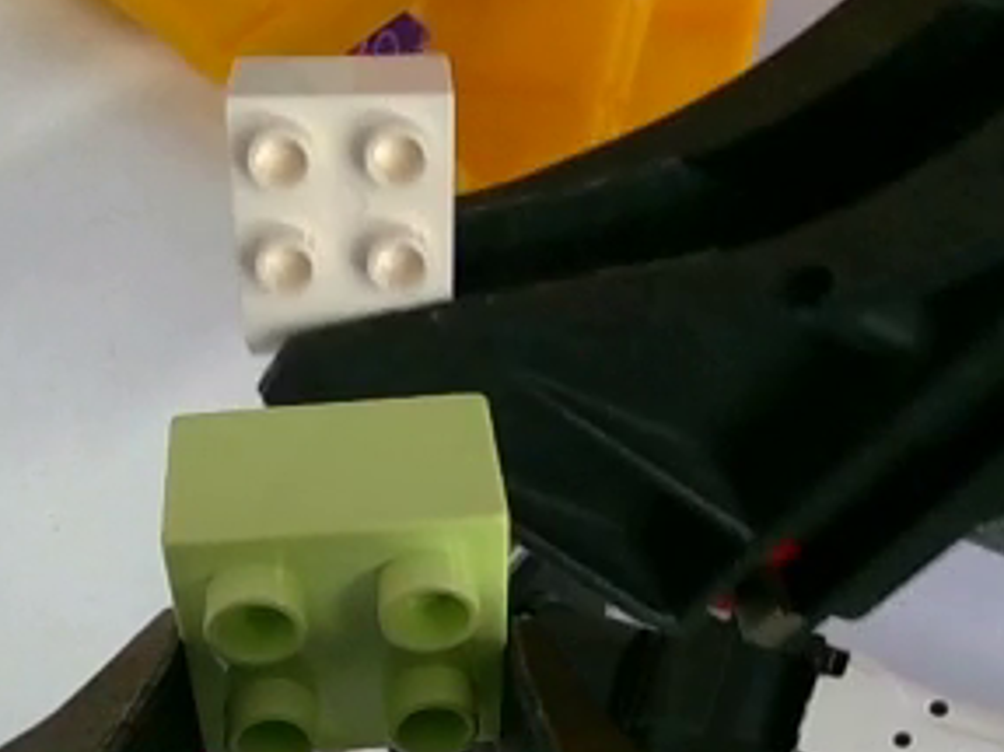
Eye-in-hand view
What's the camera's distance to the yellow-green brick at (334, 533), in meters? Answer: Around 0.121 meters
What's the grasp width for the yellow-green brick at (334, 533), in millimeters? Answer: Around 31 millimeters
